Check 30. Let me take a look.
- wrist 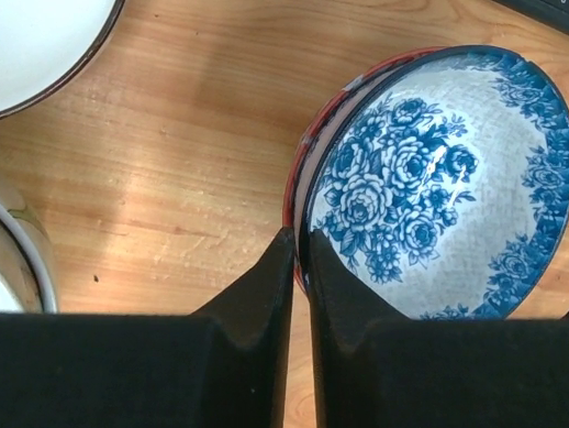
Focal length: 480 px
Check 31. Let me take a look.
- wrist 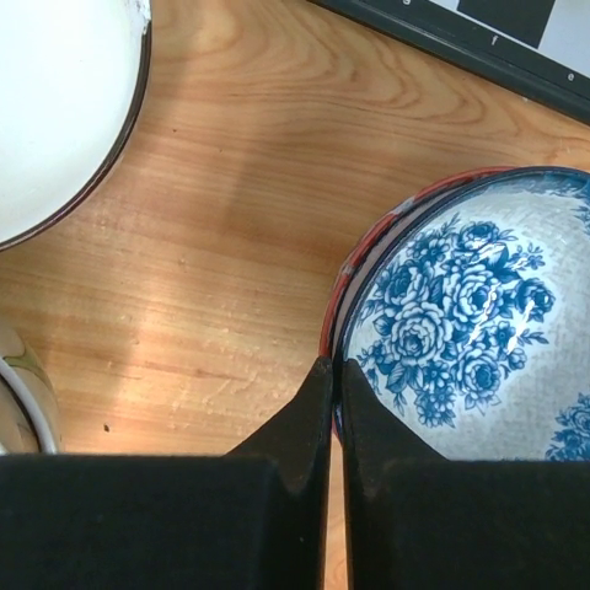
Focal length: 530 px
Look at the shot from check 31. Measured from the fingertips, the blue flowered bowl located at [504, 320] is 7cm away.
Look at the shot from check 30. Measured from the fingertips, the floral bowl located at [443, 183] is 7cm away.
